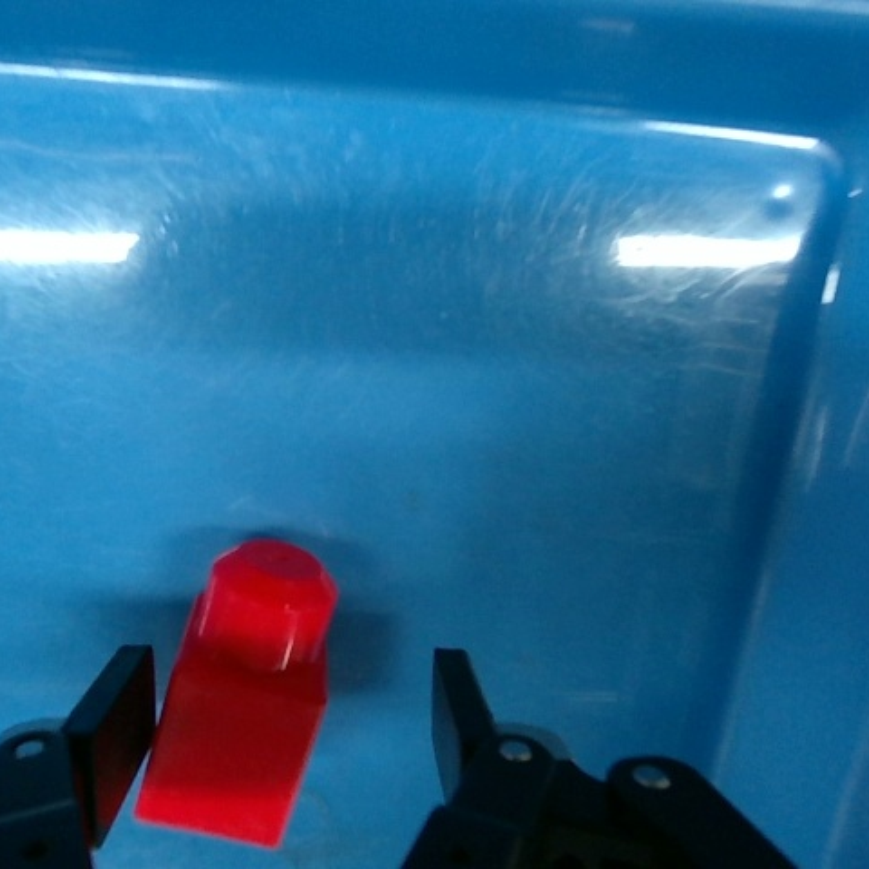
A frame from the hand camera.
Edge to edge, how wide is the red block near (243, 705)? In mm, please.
30 mm

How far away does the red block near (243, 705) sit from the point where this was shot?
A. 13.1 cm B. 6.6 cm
A

